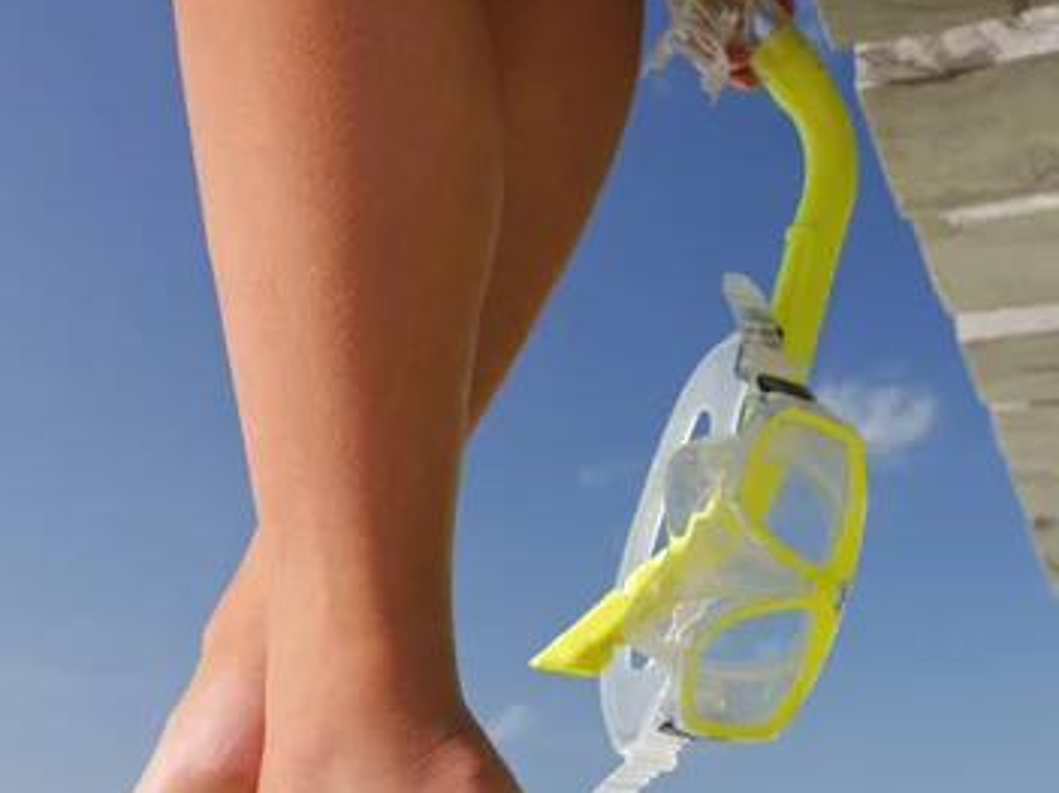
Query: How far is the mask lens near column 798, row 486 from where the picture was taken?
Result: Seen from the camera, the mask lens near column 798, row 486 lies at a depth of 112.0 centimeters.
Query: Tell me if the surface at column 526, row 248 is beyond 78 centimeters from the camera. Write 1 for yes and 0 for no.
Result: 1
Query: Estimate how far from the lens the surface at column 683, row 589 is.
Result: By my estimate, the surface at column 683, row 589 is 112.0 centimeters from the camera.
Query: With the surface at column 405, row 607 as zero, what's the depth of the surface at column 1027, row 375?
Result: How much farther the surface at column 1027, row 375 is than the surface at column 405, row 607 from the camera: 47.2 centimeters.
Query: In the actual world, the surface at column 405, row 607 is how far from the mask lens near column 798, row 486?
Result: The distance from the surface at column 405, row 607 to the mask lens near column 798, row 486 is 23.8 centimeters.
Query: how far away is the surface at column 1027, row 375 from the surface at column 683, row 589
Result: The distance from the surface at column 683, row 589 to the surface at column 1027, row 375 is 39.6 centimeters.
